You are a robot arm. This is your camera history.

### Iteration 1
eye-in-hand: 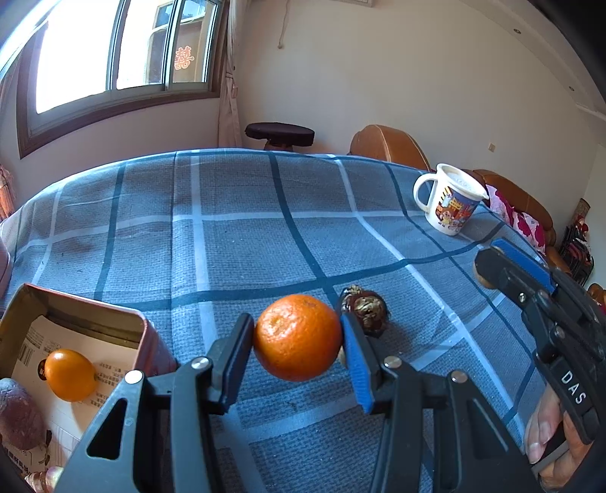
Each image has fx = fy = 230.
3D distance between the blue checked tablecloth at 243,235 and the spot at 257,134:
179.3 cm
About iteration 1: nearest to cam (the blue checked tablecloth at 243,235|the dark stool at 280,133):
The blue checked tablecloth
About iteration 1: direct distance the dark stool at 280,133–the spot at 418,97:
145.4 cm

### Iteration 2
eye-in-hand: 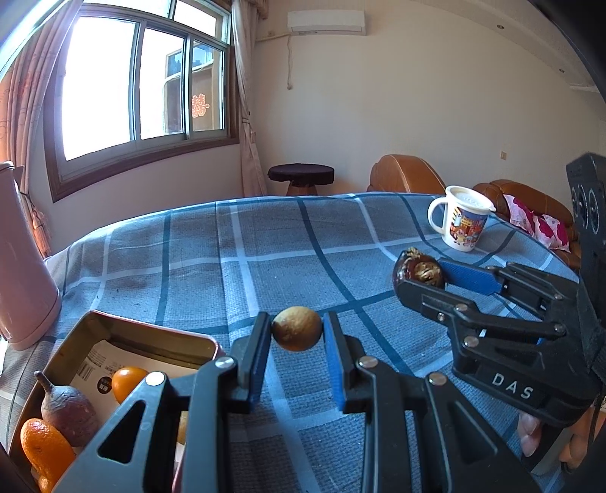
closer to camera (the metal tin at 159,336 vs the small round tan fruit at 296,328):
The small round tan fruit
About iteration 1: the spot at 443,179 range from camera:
29.2 cm
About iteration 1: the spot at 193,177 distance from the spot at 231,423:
25.7 cm
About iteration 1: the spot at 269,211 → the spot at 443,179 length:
26.8 cm
